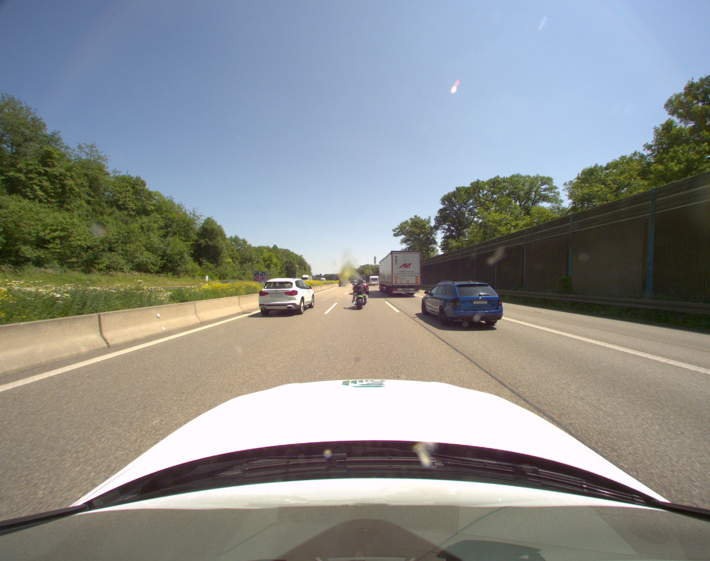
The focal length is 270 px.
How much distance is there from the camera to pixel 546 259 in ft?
54.4

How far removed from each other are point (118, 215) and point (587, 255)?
2139 inches

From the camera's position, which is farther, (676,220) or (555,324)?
(676,220)

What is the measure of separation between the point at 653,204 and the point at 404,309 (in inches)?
429

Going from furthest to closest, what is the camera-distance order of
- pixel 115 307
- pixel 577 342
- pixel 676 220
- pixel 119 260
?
pixel 119 260 → pixel 676 220 → pixel 115 307 → pixel 577 342

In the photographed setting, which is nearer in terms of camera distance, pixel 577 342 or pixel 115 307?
pixel 577 342

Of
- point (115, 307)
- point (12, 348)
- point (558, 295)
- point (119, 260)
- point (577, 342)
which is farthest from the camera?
point (119, 260)

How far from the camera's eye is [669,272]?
32.6 ft

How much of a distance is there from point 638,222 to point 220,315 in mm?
17949

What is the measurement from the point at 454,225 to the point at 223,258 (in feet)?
204

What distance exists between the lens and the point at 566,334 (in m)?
7.19

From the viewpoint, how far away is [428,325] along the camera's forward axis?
29.0 feet

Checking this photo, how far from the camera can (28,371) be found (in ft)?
15.2

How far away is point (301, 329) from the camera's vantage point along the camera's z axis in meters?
8.40

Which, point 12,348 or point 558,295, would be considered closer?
point 12,348

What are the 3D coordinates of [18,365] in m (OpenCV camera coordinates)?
(-5.90, 1.47, 4.59)

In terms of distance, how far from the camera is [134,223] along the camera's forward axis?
44.3 meters

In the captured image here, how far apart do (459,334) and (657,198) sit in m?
10.6

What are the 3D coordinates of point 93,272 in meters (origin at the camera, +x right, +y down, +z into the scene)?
(-31.78, -0.75, 31.74)

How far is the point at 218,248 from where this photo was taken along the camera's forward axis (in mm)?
61431

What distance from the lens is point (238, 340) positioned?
7034 mm

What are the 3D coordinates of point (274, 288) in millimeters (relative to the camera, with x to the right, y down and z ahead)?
(-4059, 425, 12621)

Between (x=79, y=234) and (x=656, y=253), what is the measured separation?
47.9 meters
